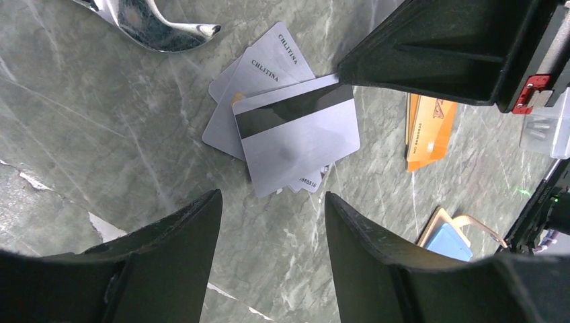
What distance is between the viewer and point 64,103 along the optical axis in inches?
4.48

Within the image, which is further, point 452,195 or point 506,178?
point 506,178

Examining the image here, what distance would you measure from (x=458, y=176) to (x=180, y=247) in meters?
0.297

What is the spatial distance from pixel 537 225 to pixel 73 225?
0.585 meters

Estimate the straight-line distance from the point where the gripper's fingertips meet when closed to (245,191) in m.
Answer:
0.025

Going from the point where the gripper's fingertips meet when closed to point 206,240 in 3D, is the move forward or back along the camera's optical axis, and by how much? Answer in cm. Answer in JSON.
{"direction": "back", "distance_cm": 3.0}

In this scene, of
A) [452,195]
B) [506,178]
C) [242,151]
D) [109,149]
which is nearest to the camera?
[109,149]

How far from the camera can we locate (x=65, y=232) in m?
0.125

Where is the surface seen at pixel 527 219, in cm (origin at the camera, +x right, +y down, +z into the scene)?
(36.8, 8.4, 43.5)

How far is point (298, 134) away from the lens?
0.574 feet

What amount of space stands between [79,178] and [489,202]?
0.413m

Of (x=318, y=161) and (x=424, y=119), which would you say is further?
(x=424, y=119)

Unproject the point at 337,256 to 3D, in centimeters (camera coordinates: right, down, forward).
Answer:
(2.0, 3.6, 11.2)

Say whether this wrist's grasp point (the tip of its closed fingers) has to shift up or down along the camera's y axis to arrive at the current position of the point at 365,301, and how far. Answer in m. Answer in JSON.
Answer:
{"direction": "down", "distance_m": 0.018}

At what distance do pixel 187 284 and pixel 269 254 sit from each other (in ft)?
0.316

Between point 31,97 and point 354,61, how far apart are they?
0.488 feet

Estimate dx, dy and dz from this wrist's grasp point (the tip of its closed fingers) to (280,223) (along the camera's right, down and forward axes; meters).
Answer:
(0.004, 0.022, 0.039)

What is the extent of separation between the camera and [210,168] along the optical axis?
153mm

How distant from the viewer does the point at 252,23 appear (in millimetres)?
145

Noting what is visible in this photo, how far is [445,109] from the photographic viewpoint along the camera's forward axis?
0.246 m

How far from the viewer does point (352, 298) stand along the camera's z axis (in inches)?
3.45

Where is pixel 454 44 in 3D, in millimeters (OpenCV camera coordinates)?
(83, -58, 140)

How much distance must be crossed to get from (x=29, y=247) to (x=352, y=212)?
0.439ft

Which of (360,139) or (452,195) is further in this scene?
(452,195)

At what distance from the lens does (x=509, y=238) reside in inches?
16.75

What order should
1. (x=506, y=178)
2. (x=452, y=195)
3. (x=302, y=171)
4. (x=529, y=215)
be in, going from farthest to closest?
(x=529, y=215) → (x=506, y=178) → (x=452, y=195) → (x=302, y=171)

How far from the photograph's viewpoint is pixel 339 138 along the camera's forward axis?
193mm
